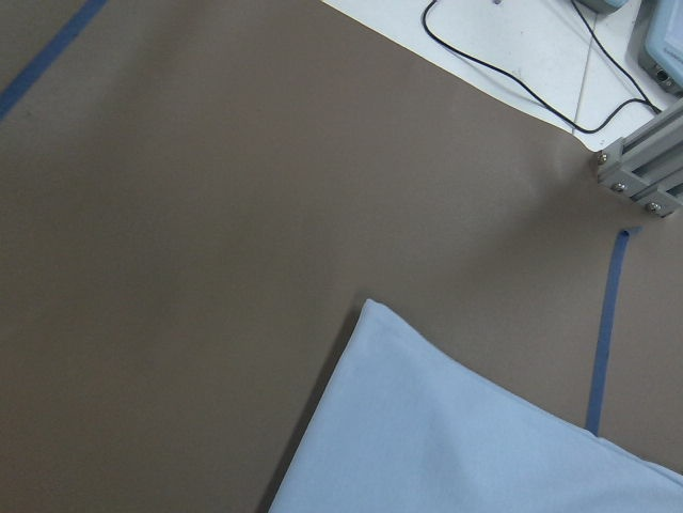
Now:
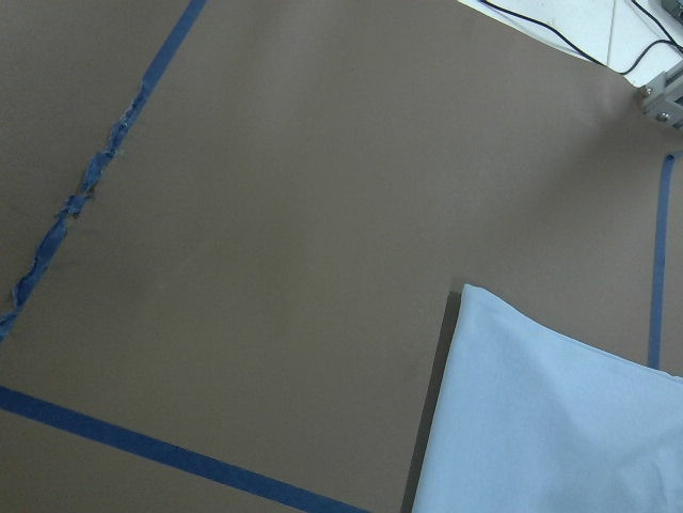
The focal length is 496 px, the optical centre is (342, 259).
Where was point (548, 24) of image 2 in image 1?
[512, 73]
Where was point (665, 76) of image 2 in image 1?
[622, 143]
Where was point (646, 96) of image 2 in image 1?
[601, 163]
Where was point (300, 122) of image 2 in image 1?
[184, 167]
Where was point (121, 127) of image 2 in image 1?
out of view
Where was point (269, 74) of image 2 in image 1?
[155, 109]
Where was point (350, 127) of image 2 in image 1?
[245, 177]
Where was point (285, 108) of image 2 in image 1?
[168, 150]
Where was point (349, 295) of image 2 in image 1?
[210, 383]
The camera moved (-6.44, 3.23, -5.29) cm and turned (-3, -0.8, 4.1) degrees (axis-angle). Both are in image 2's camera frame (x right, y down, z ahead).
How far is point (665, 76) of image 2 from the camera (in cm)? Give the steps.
In image 1: (622, 143)
Lens distortion: small
Corrected for the turn = (622, 143) rotated by (3, 0.8, -4.1) degrees = (625, 94)
Shift in x = 625 − 665 = -40 px
Pixels from centre = 625 − 342 = 283 px
Depth = (focal length × move right − pixels from centre × move ahead) ÷ shift = (496 × (-6.44) − 283 × (-5.29)) ÷ (-40) = (-3194.24 − (-1497.07)) ÷ (-40) = -1697.17 ÷ (-40) = 42.4 cm
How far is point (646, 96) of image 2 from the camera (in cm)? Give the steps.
In image 1: (601, 163)
Lens distortion: small
Corrected for the turn = (601, 163) rotated by (3, 0.8, -4.1) degrees = (605, 116)
Shift in x = 605 − 646 = -41 px
Pixels from centre = 605 − 342 = 263 px
Depth = (focal length × move right − pixels from centre × move ahead) ÷ shift = (496 × (-6.44) − 263 × (-5.29)) ÷ (-41) = (-3194.24 − (-1391.27)) ÷ (-41) = -1802.97 ÷ (-41) = 44.0 cm
